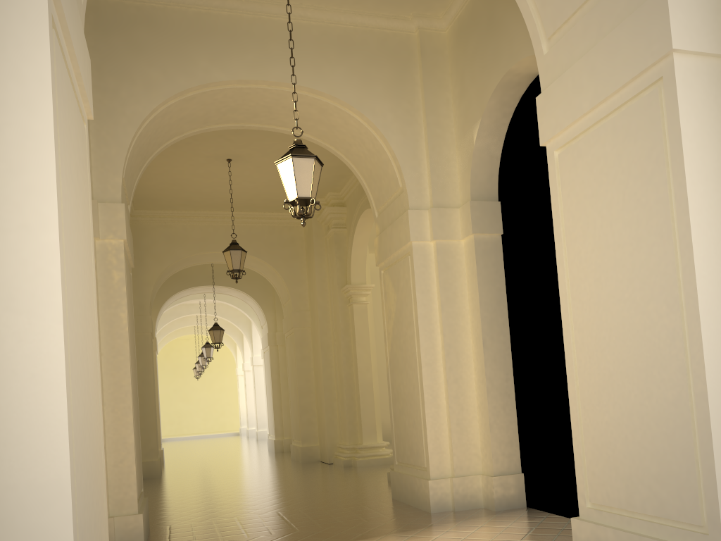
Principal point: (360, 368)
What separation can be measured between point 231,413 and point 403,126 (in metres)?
35.4

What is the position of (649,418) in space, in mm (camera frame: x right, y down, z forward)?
(2004, 346, 4275)

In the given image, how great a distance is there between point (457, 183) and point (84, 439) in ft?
21.3

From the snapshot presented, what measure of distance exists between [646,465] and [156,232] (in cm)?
1385

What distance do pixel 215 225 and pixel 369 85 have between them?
8637mm

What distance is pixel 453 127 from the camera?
27.5 ft

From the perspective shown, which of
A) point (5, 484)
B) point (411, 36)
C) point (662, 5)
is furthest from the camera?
point (411, 36)

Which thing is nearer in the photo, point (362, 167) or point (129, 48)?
point (129, 48)

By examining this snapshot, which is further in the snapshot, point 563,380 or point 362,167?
point 362,167

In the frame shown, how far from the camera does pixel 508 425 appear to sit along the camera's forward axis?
798 cm

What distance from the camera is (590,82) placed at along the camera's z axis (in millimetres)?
4617

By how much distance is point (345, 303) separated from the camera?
14927 millimetres

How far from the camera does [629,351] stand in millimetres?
4432

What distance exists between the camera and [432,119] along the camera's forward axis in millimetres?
8309

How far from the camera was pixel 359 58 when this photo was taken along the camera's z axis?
8177 millimetres

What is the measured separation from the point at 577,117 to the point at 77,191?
3.65 m

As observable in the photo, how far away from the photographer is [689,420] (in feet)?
12.9

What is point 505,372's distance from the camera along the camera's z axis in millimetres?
8024

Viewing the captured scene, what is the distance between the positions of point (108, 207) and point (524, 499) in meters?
6.18

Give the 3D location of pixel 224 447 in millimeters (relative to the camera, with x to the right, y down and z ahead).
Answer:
(-5569, 3234, 25335)

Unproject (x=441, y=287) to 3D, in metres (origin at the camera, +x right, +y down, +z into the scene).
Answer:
(1.08, -1.09, 8.18)

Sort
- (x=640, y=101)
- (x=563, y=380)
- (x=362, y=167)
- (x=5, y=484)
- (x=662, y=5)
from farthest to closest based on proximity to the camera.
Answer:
(x=362, y=167)
(x=563, y=380)
(x=640, y=101)
(x=662, y=5)
(x=5, y=484)
